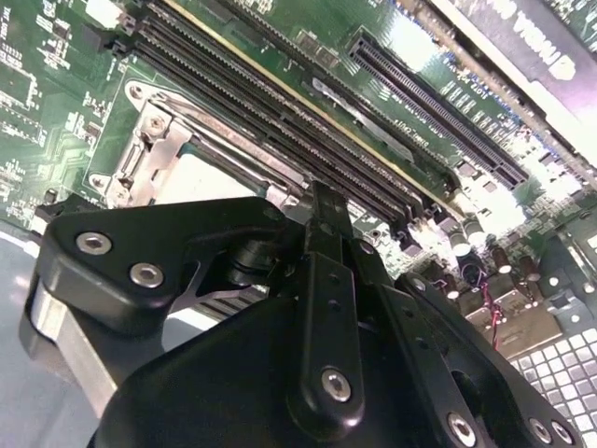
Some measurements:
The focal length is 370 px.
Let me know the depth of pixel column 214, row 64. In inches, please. It's roughly 5.5 in from the lens.
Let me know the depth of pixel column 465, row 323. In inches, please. It's roughly 4.3 in from the lens.
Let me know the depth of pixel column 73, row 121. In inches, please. It's roughly 6.5 in from the lens.
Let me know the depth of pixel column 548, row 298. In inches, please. It's roughly 7.1 in from the lens.
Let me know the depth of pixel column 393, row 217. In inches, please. It's roughly 7.0 in from the lens.
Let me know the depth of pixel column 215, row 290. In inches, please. It's roughly 4.1 in from the lens.
